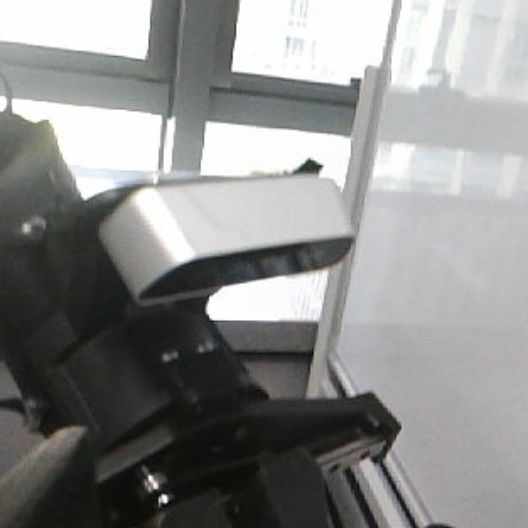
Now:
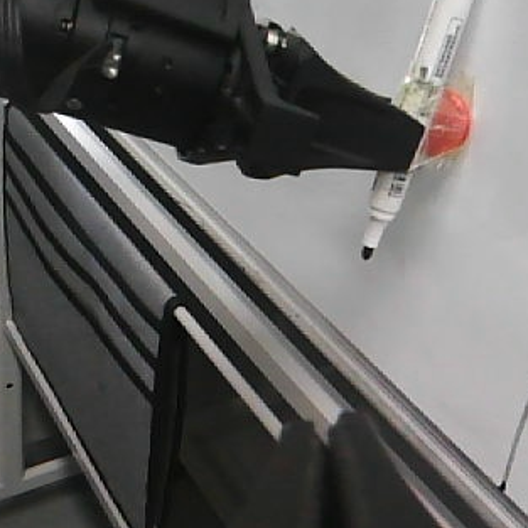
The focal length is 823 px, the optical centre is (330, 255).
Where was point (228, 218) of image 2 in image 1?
out of view
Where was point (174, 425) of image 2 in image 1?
out of view
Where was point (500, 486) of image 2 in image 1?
out of view
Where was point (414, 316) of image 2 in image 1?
out of view
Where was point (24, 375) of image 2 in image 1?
out of view
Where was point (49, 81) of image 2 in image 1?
moved
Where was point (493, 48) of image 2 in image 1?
out of view
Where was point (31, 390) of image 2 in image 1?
out of view
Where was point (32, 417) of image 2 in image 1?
out of view
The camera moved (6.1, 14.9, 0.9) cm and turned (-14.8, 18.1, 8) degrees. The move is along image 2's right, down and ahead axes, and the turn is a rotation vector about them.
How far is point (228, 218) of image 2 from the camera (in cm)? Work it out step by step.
In image 1: out of view, so can't triangulate
Depth by eye ≈ 53.4 cm
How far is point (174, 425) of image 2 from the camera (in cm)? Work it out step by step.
In image 1: out of view, so can't triangulate
Depth by eye ≈ 69.7 cm
